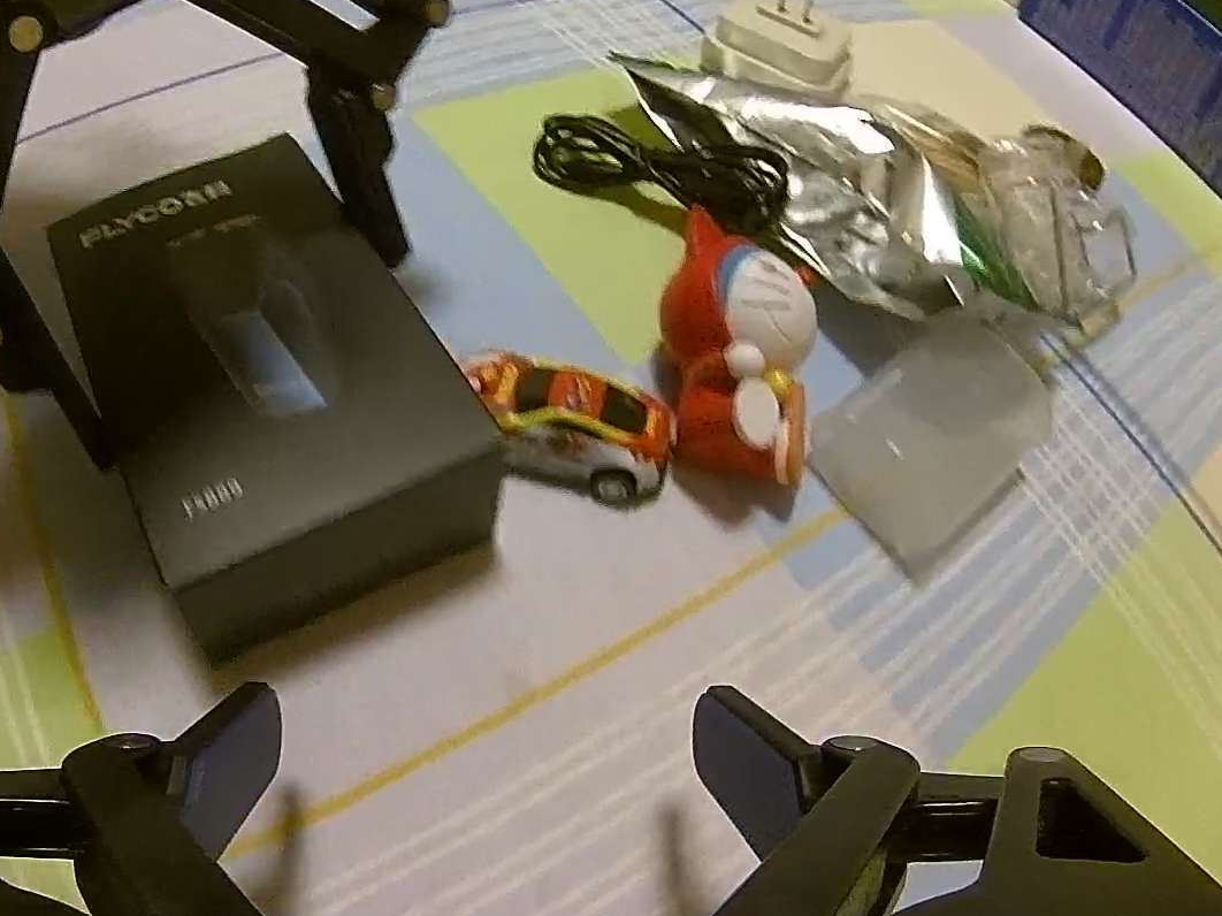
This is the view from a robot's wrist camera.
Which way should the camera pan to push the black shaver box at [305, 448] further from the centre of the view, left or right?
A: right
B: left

A

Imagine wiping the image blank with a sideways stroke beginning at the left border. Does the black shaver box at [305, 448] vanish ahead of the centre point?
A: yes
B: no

A

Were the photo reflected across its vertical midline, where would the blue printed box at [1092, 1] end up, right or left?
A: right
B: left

B

